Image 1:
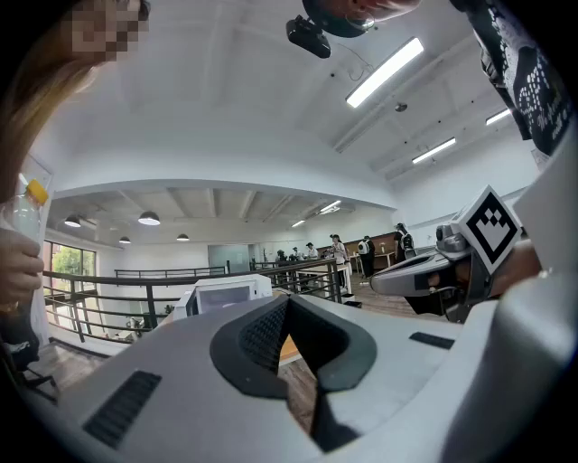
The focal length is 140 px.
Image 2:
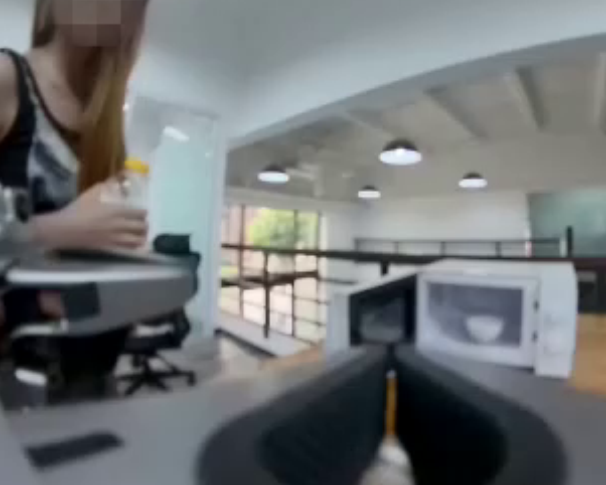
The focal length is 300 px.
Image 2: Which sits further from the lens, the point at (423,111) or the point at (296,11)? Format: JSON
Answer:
{"estimate": "point at (423,111)"}
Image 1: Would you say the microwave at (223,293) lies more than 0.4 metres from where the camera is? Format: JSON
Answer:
{"estimate": true}
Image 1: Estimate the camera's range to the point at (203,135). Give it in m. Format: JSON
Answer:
{"estimate_m": 1.58}
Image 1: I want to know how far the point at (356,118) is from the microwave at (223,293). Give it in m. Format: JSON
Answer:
{"estimate_m": 3.45}
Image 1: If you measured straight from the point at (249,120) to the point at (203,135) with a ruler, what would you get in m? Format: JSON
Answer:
{"estimate_m": 0.86}
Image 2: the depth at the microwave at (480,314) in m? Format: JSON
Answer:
{"estimate_m": 0.69}
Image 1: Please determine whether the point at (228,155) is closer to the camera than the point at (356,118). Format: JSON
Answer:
{"estimate": true}
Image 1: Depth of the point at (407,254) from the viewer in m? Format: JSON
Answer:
{"estimate_m": 2.63}
